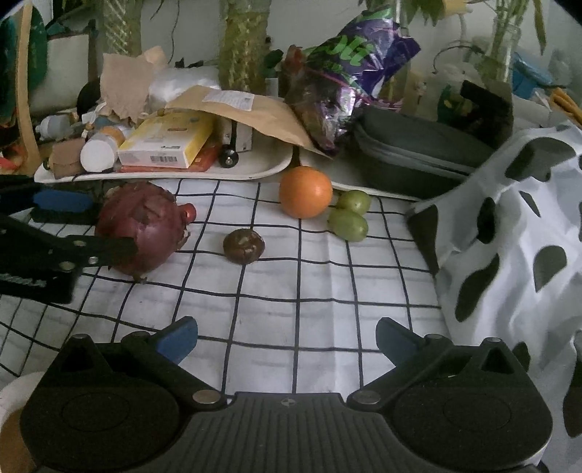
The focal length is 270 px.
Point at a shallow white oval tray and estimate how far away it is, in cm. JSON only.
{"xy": [269, 156], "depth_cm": 33.5}
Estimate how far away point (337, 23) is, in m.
0.617
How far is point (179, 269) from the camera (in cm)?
22.1
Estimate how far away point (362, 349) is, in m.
0.185
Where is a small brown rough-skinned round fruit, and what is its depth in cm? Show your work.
Position in the image: (243, 247)
Edge pixels: (223, 246), (264, 246)
Span in pixels = 264 − 223 = 41 px
Real span ≈ 3.5 cm
Depth = focal length × real span / span in pixels = 270 × 3.5 / 41 = 23.0 cm
